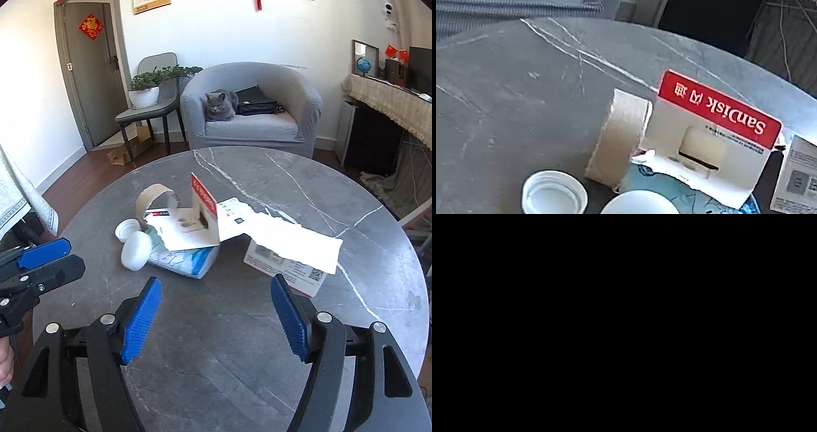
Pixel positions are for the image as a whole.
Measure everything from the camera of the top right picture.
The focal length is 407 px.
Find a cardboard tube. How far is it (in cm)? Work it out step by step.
Pixel: (617, 139)
Edges: (602, 184), (635, 95)
Size in pixels = √((635 − 602)² + (184 − 95)²) = 95 px
Physical size ≈ 4.7 cm
Depth = focal length × physical size ÷ size in pixels = 407 × 4.7 ÷ 95 = 20.1 cm
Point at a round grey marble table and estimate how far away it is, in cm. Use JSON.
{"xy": [452, 192], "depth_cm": 18.2}
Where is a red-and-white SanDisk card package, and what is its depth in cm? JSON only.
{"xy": [713, 139], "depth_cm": 22.9}
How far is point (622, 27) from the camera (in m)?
0.399
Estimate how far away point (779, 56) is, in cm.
161.5
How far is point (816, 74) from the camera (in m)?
1.449
